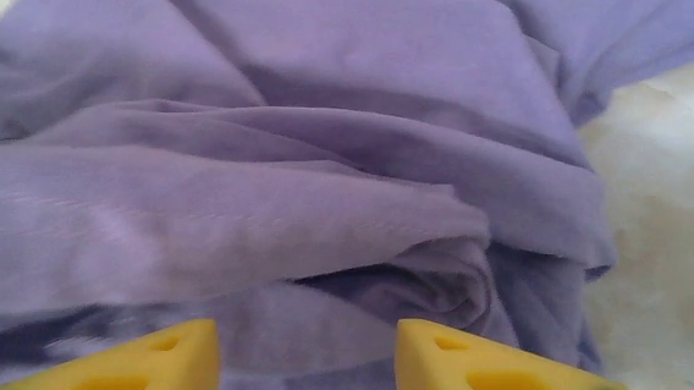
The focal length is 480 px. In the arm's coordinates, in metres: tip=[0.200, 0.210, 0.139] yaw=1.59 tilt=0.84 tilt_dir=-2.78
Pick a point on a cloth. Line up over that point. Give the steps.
Cloth: pixel (302, 144)
Going straight down, the gripper lands at: (354, 338)
Gap right in the picture ≈ -0.018 m
Gap up in the picture ≈ 0.059 m
Picture right, in the arm's axes = (cos(yaw), sin(yaw)) = (cos(1.59), sin(1.59)) = (-0.019, 1.000)
Picture up, in the arm's axes = (-sin(yaw), cos(yaw)) = (-1.000, -0.019)
Move = gap right * picture right + gap up * picture up = -0.018 * (-0.019, 1.000) + 0.059 * (-1.000, -0.019) = (-0.059, -0.019) m
New position = tip + move = (0.200, 0.210) + (-0.059, -0.019) = (0.141, 0.191) m
Length of the move = sqrt((-0.059)^2 + (-0.019)^2) = 0.062 m
Lined up before the move (within 0.02 m)? 0.062 >= 0.02, so no
